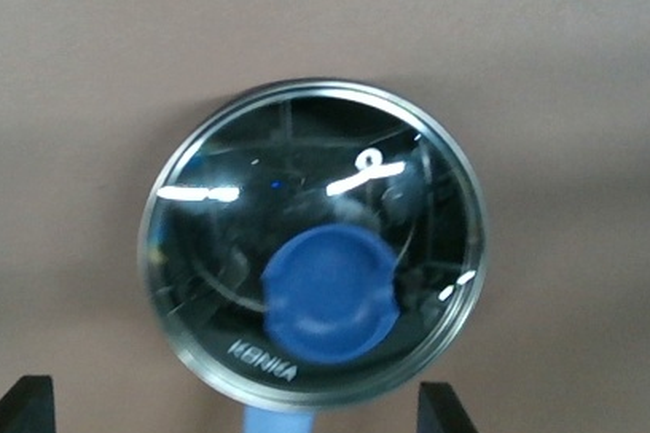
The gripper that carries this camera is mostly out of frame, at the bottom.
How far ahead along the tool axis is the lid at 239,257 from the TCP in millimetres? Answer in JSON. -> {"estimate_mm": 148}
